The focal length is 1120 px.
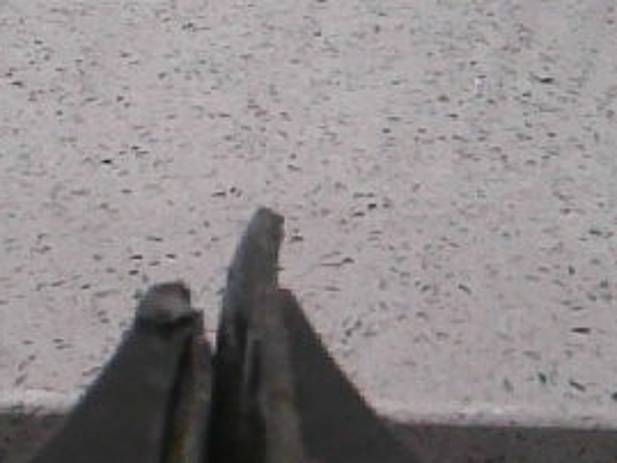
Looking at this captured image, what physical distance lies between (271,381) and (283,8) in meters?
0.218

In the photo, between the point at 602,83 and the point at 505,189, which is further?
the point at 602,83

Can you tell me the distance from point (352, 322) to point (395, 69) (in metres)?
0.095

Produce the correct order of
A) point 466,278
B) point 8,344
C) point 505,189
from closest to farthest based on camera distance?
point 8,344, point 466,278, point 505,189

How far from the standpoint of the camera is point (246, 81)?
26.9 centimetres

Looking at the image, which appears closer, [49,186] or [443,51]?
[49,186]

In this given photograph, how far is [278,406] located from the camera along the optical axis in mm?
93

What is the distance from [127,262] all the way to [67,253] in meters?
0.012

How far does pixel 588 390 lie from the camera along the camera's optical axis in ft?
0.657

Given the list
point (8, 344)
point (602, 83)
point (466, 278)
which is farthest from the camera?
point (602, 83)

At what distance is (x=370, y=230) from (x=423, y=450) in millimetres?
51

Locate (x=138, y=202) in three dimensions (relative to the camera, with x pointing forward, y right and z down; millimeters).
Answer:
(227, -34, -6)

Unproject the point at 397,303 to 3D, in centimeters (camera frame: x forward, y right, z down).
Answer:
(21.2, 1.6, 1.3)

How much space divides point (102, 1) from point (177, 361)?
0.687 ft

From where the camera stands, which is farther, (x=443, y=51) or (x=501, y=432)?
(x=443, y=51)

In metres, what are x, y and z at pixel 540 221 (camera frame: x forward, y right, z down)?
(0.237, 0.048, -0.002)

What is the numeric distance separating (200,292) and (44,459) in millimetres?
125

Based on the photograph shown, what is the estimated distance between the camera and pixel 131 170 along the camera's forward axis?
0.236 metres

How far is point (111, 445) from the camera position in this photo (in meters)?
0.086

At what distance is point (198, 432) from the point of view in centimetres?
10.6

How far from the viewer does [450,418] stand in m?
0.192

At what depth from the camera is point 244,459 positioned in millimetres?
98

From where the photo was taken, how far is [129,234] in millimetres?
219
